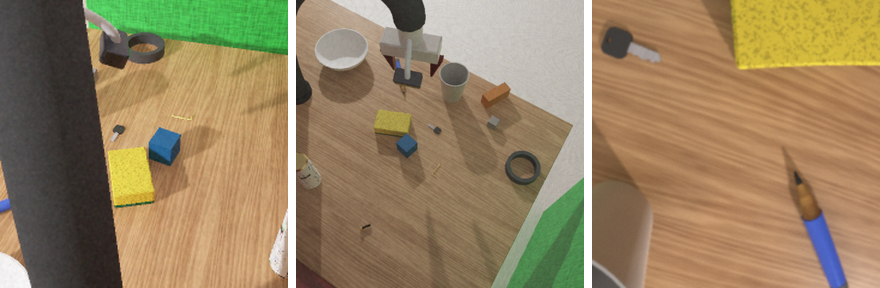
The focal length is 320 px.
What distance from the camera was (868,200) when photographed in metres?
0.255

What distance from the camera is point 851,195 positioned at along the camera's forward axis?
0.253 metres

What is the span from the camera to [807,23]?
0.177m

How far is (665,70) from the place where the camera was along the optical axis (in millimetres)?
218

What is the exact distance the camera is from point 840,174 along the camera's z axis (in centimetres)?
24.7

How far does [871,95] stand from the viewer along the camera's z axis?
8.88 inches

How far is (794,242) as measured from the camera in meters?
0.268
